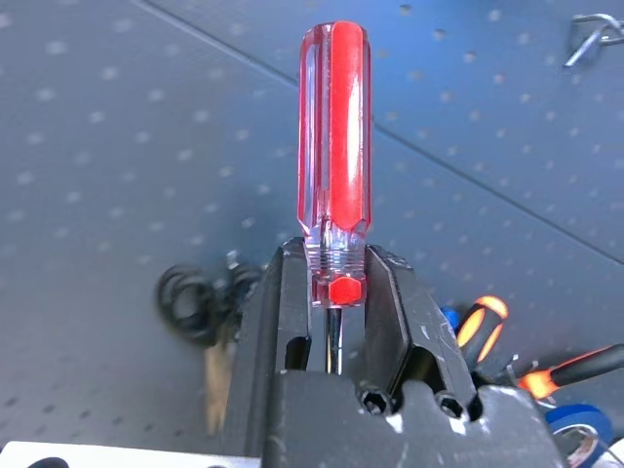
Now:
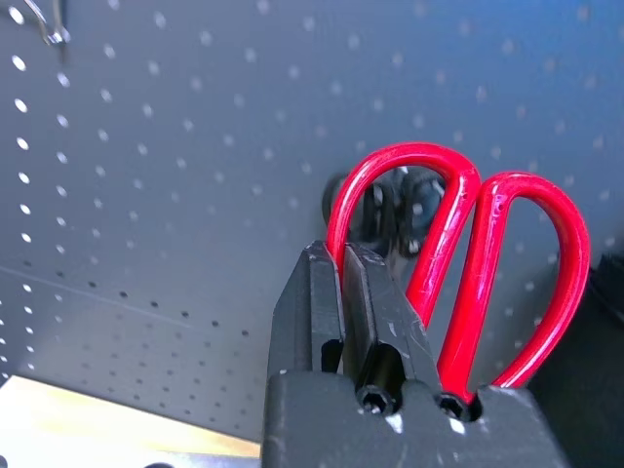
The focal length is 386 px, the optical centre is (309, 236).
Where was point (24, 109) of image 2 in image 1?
out of view
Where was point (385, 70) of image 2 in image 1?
[223, 196]
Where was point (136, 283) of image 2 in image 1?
out of view
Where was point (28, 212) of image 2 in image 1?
out of view
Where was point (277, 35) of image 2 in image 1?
[124, 161]
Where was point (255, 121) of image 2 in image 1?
[102, 230]
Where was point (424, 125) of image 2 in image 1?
[259, 239]
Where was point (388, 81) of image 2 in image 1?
[226, 204]
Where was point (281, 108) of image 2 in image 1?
[128, 221]
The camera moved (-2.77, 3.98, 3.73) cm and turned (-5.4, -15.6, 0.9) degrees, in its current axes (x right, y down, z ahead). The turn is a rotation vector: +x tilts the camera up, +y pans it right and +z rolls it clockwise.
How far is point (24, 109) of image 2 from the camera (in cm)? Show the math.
In image 1: out of view, so can't triangulate
Depth by eye ≈ 22.3 cm
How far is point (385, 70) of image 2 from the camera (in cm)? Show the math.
In image 1: (223, 196)
Lens distortion: small
With the camera's turn undone = (223, 196) rotated by (5.4, 15.6, -0.9) degrees = (328, 160)
Shift in y = 160 - 70 = 90 px
Pixels from centre = 160 - 236 = -76 px
Depth = (focal length · move down - pixels from centre · move ahead) / shift = (386 · 3.98 - (-76) · 3.73) / 90 = (1536.28 - (-283.48)) / 90 = 1819.76 / 90 = 20.2 cm
